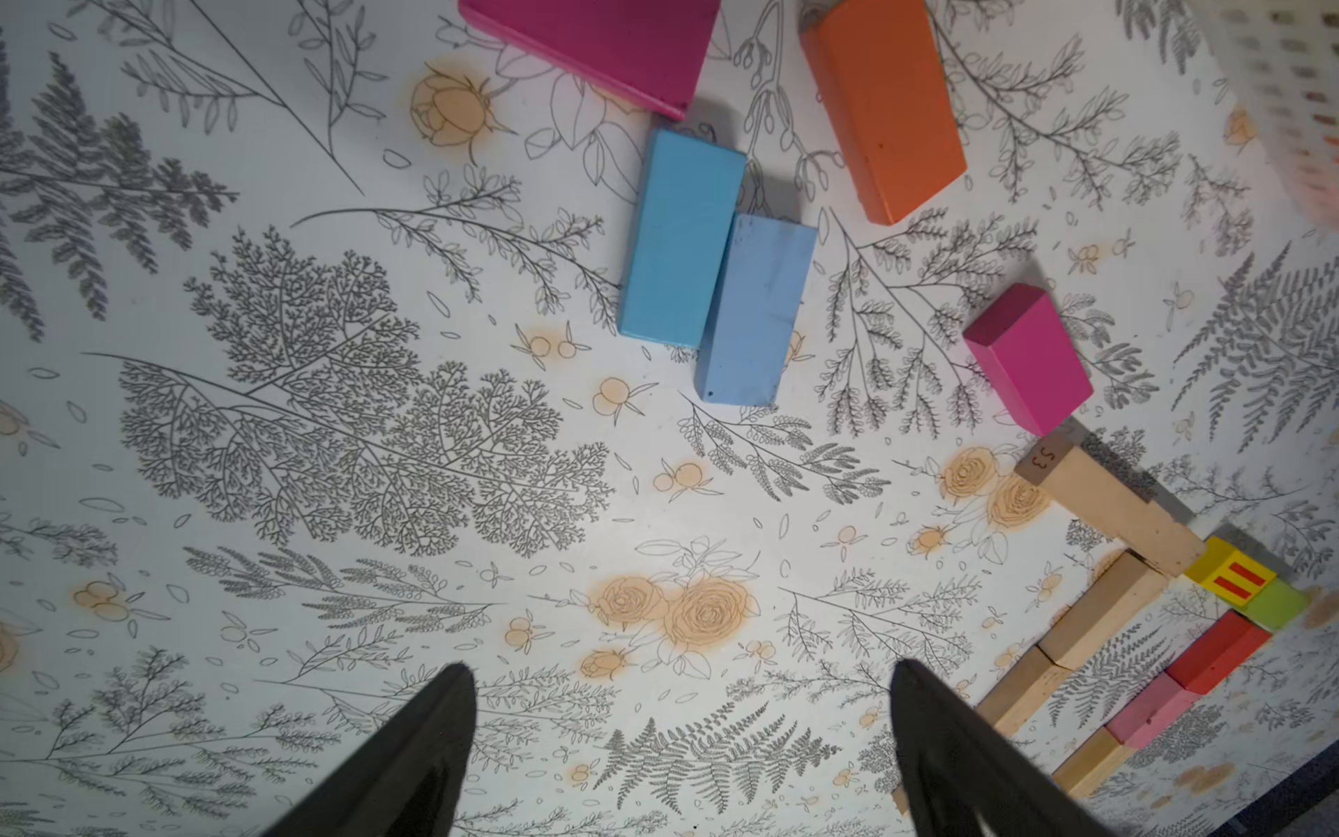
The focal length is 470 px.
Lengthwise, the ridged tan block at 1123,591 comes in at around 74mm.
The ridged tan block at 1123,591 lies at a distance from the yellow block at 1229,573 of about 78mm.
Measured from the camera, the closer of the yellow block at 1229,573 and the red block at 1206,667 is the yellow block.
